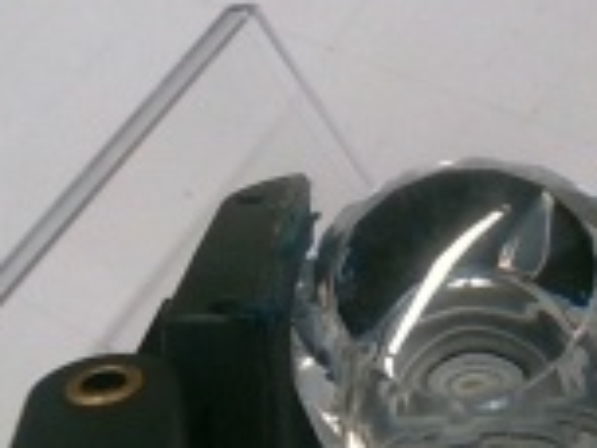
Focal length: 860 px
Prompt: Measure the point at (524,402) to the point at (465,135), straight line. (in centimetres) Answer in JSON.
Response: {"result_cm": 17.9}

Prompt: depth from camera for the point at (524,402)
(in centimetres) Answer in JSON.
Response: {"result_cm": 8.4}

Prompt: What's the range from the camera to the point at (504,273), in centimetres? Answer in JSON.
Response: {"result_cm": 8.9}

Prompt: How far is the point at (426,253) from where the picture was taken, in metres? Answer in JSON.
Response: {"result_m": 0.092}

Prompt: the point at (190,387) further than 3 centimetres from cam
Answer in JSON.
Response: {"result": true}

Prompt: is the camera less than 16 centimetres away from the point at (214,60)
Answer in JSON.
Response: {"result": false}

